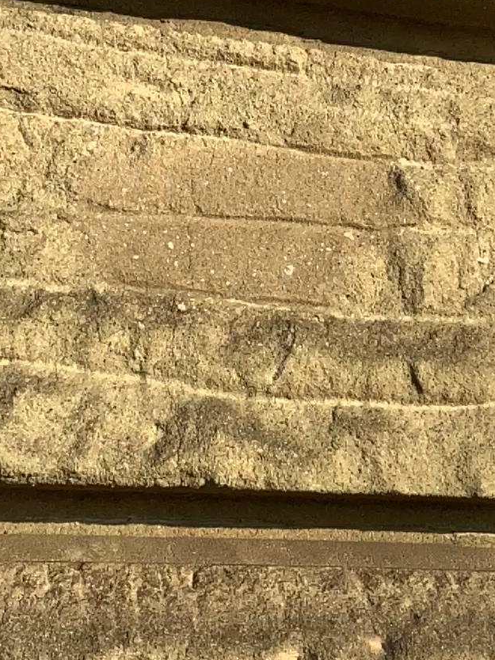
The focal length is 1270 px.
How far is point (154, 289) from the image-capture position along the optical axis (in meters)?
1.12

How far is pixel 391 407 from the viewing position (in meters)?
1.15

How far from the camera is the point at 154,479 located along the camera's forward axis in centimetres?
107

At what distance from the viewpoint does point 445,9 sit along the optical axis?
1.34 m

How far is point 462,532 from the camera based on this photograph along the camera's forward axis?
1270 millimetres

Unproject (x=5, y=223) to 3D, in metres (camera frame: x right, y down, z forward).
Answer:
(-0.21, -0.09, 1.09)

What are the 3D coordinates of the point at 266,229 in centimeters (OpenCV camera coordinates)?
(2, -9, 118)

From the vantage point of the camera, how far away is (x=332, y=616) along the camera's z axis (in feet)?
3.56

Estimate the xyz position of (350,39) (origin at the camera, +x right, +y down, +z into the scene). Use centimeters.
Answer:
(11, -31, 132)

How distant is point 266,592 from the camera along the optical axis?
3.59 ft

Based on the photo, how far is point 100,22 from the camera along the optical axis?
1192mm

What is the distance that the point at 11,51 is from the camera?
3.76ft
